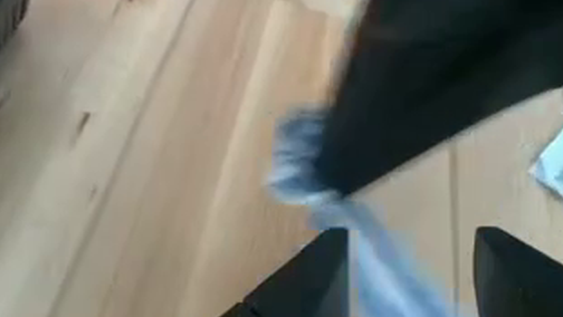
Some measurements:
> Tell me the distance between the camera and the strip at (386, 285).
5.3 inches.
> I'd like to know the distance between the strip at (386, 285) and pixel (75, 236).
4.0 inches.
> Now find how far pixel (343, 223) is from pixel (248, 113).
4.2 inches.
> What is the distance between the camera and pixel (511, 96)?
4.9 inches.
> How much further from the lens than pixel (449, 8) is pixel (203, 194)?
3.5 inches.
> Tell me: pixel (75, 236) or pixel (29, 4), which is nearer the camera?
Pixel (75, 236).
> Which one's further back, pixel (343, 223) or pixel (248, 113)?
Pixel (248, 113).
